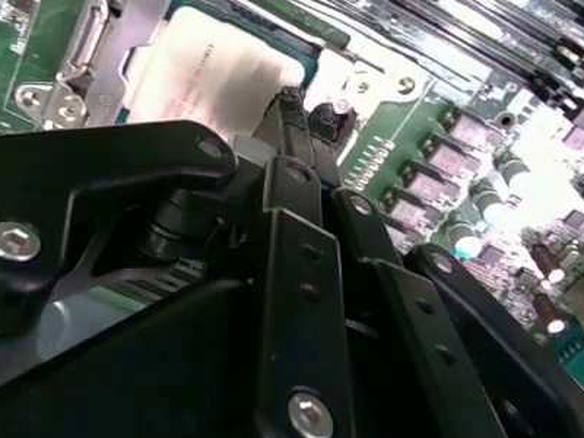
the cpu at (x=197, y=75) to pixel (x=206, y=136) straight line (metres) = 0.044
pixel (x=532, y=434) distance to camera (metres) = 0.098
est. distance pixel (x=532, y=434) to pixel (x=542, y=412) (metres) = 0.004
the cpu at (x=197, y=75) distance to camera (metres) = 0.153
pixel (x=542, y=412) depth estimate (metres) = 0.098
